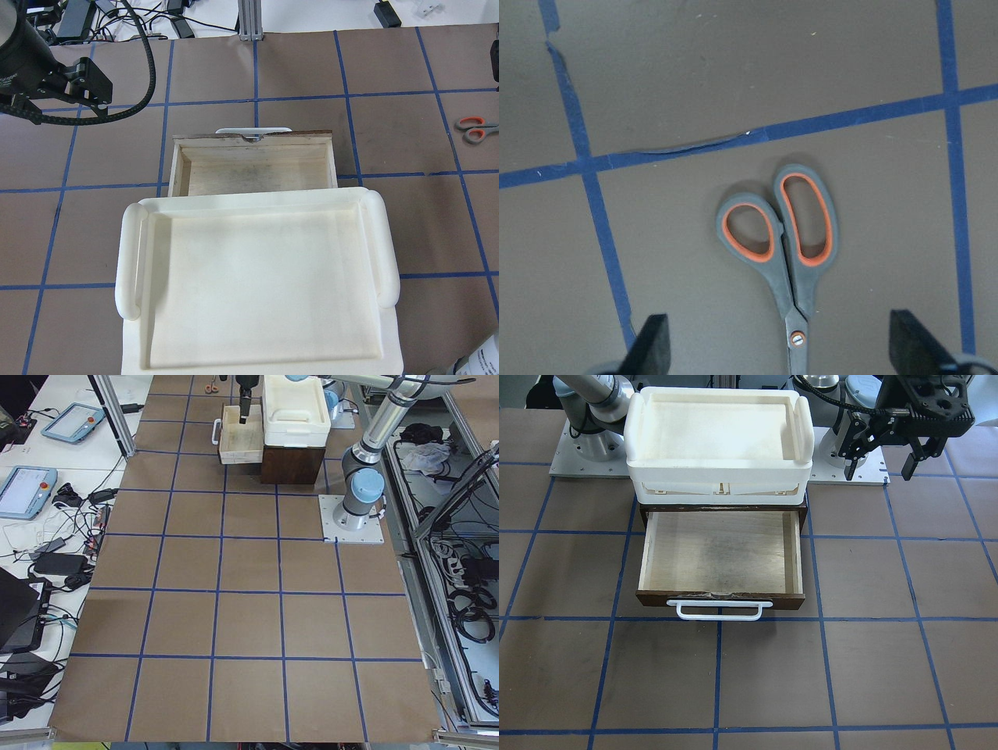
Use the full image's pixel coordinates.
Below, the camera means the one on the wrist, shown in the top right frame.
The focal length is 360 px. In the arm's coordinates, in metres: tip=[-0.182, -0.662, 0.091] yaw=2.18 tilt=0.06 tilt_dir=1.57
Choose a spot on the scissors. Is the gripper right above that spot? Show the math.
Scissors: pixel (789, 273)
Spot straight below the gripper: (763, 260)
Error right in the image ~ 0.019 m
Error up in the image ~ -0.012 m
Image right, in the arm's axes = (cos(yaw), sin(yaw)) = (cos(2.18), sin(2.18)) = (-0.572, 0.820)
Image up, in the arm's axes = (-sin(yaw), cos(yaw)) = (-0.820, -0.572)
Move = error right * image right + error up * image up = 0.019 * (-0.572, 0.820) + (-0.012) * (-0.820, -0.572) = (-0.001, 0.022) m
New position = tip + move = (-0.182, -0.662) + (-0.001, 0.022) = (-0.183, -0.640) m
Length of the move = sqrt((-0.001)**2 + 0.022**2) = 0.022 m
Lined up (within 0.02 m)? 0.022 >= 0.02, so no
